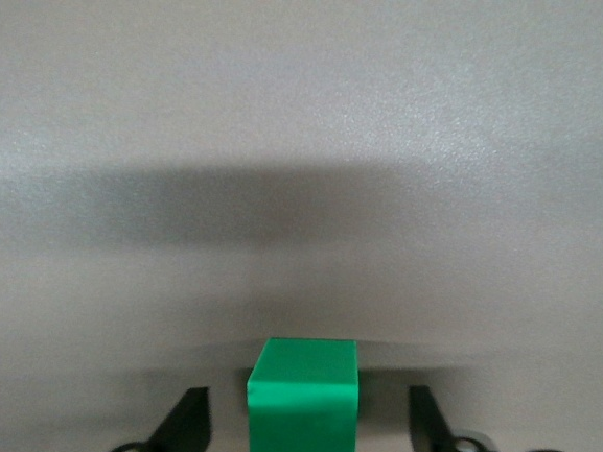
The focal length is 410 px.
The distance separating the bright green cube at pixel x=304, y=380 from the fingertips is 4 centimeters.
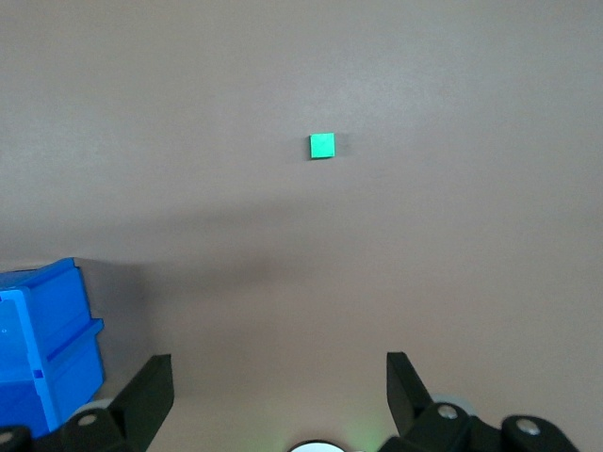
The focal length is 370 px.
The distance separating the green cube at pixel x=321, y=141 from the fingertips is 43 centimeters.
